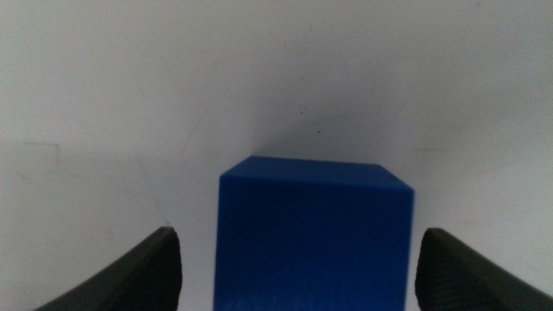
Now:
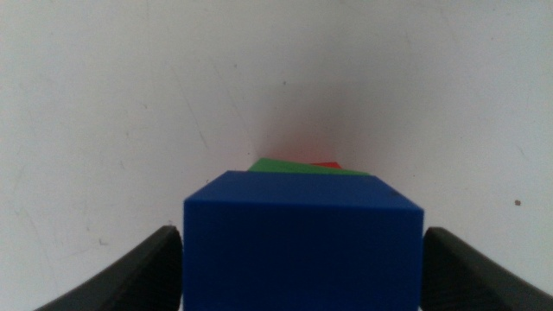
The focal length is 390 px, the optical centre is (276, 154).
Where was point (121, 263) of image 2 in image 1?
on the gripper
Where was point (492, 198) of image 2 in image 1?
out of view
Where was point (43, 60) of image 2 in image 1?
out of view
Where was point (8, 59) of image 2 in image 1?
out of view
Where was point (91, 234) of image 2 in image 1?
out of view
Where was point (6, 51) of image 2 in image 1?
out of view
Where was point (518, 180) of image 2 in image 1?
out of view
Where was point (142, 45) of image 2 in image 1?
out of view
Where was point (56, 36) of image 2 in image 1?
out of view
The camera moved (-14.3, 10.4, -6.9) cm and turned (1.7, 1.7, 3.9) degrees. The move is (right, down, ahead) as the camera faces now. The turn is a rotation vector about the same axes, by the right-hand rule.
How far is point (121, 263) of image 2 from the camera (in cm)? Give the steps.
Match in image 1: it moves with the camera, so can't triangulate
Depth ≈ 9.3 cm
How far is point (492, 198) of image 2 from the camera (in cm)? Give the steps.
Match in image 1: out of view, so can't triangulate
Depth ≈ 23.3 cm
